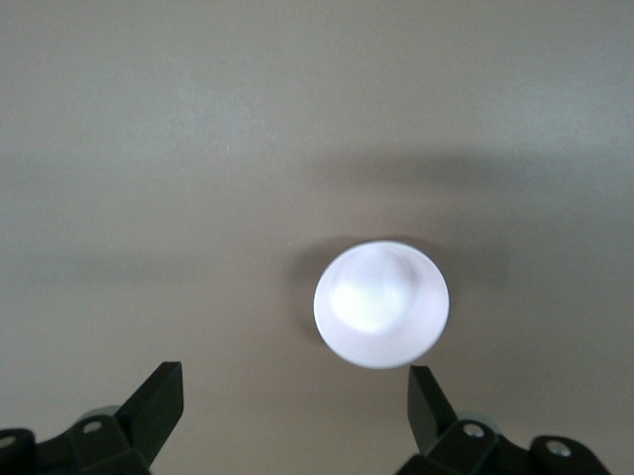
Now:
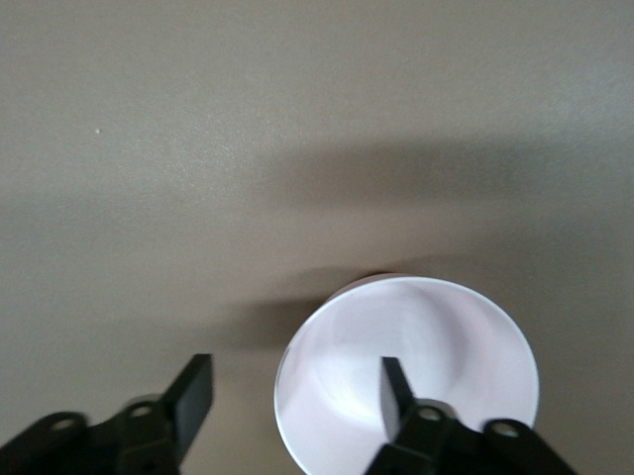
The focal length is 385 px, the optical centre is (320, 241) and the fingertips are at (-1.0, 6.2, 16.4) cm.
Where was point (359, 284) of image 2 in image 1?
[359, 246]
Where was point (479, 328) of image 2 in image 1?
[424, 280]
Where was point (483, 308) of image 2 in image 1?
[428, 267]
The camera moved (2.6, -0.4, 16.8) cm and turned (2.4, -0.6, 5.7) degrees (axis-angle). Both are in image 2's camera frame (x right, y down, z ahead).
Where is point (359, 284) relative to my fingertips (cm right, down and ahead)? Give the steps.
Same point in image 1: (359, 246)
Lens distortion: small, but the point shifts too little to triangulate reliably
Depth: about 18.1 cm
Right of the camera = (x - centre x) * depth / focal length = (359 - 320) * 18.1 / 385 = 1.8 cm
Down from the camera = (y - centre y) * depth / focal length = (284 - 241) * 18.1 / 385 = 2.0 cm
Offset = (right, down, depth) - fingertips = (1.8, 2.0, 18.1) - (-1.0, 6.2, 16.4) = (2.8, -4.2, 1.7) cm
Would closing now pinch that exact spot? no
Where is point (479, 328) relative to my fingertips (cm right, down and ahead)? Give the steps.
Same point in image 1: (424, 280)
Lens distortion: small
Corrected for the turn = (424, 280) rotated by (-2.4, 0.6, -5.7) degrees = (433, 286)
Disparity in x = 433 - 479 = -46 px
Pixels from centre = 433 - 320 = 113 px
Depth = (focal length * move right - pixels from centre * move ahead) / disparity = (385 * 2.6 - 113 * 16.8) / (-46) = (1001 - 1898.4) / (-46) = -897.4 / (-46) = 19.5 cm
Right of the camera = (x - centre x) * depth / focal length = (479 - 320) * 19.5 / 385 = 8.1 cm
Down from the camera = (y - centre y) * depth / focal length = (328 - 241) * 19.5 / 385 = 4.4 cm
Offset = (right, down, depth) - fingertips = (8.1, 4.4, 19.5) - (-1.0, 6.2, 16.4) = (9.1, -1.8, 3.1) cm
Would closing now pinch that exact spot? no
